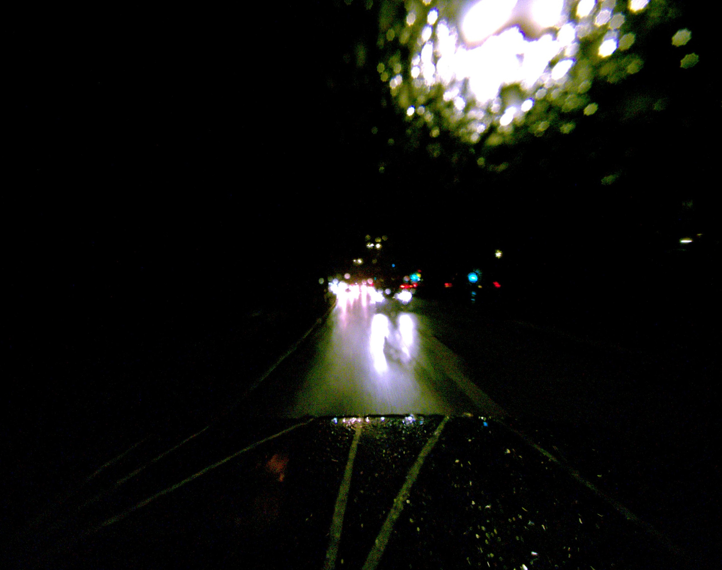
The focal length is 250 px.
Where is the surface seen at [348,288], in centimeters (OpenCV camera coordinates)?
(-249, 7, 4546)

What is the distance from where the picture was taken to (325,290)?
23.5m

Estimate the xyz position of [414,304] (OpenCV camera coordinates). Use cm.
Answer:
(372, 116, 1819)

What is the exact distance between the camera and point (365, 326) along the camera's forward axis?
31.3 ft

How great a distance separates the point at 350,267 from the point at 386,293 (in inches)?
2174

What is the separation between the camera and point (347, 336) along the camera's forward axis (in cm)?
807

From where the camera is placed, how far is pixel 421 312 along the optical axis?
13374 millimetres

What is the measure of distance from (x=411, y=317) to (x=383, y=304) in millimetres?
3236

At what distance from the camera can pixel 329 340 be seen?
7525 mm

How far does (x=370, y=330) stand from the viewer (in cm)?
874

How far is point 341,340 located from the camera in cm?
741

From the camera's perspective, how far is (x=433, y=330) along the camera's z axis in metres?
8.64

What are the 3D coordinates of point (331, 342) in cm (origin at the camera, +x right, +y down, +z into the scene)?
(-91, 157, 734)

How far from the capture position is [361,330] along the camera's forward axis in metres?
8.91
